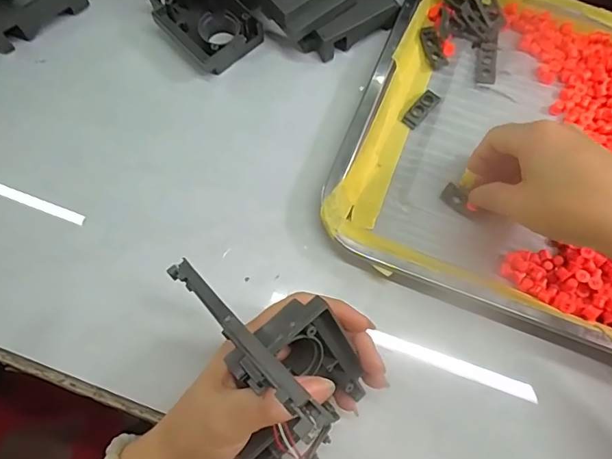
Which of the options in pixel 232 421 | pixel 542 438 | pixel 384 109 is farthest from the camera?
pixel 384 109

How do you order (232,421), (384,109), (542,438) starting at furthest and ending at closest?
(384,109) > (542,438) > (232,421)

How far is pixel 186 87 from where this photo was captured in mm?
380

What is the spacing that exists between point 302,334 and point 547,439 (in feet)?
0.641

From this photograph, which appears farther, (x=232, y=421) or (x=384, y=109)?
(x=384, y=109)

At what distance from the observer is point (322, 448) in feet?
0.935

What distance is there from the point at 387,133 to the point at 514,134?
3.89 inches

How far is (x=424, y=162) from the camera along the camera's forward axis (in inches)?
13.72

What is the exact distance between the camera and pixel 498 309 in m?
0.294

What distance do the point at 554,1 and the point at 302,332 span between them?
0.341 meters

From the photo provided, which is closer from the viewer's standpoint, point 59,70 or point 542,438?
point 542,438

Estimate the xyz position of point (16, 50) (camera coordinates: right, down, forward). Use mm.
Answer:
(-222, -136, 387)

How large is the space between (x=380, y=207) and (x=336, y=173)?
4.1 centimetres

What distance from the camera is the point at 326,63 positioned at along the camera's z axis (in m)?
0.381

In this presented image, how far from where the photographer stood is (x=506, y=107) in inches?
14.16

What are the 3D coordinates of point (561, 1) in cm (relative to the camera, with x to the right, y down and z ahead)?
(20.3, -18.0, 37.7)

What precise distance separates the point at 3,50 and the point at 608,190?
0.427 meters

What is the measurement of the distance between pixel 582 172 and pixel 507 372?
0.141 meters

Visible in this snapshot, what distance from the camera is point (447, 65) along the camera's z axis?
37.5 cm

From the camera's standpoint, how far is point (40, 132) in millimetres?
378

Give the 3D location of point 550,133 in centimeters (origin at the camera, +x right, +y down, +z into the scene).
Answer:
(13.8, -5.4, 26.1)

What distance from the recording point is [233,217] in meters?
0.338

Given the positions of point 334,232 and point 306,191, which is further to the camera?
point 306,191
